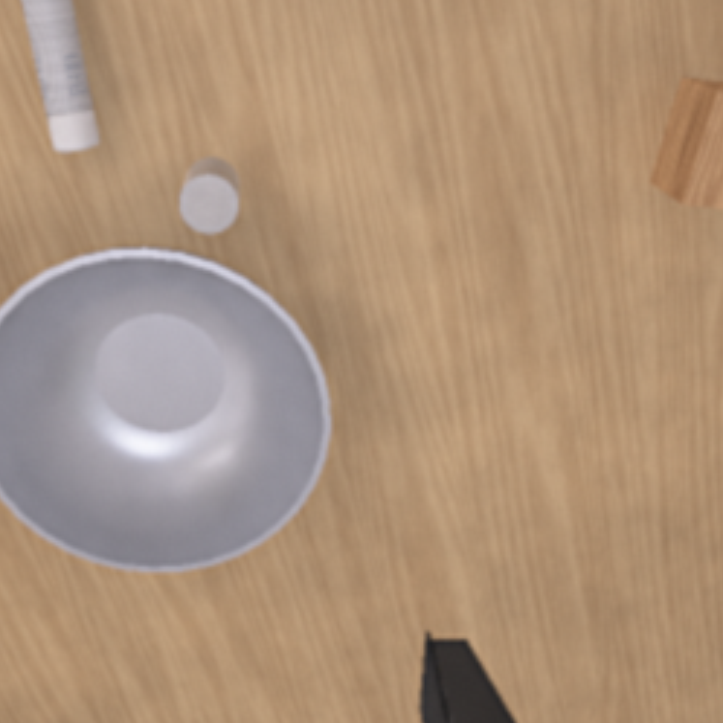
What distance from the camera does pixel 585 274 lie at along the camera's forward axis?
429 millimetres

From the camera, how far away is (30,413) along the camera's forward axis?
0.41 m

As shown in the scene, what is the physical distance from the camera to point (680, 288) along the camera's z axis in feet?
1.43

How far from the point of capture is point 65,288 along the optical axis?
38.2cm

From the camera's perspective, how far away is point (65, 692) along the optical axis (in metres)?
0.50

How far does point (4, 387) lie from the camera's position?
390mm
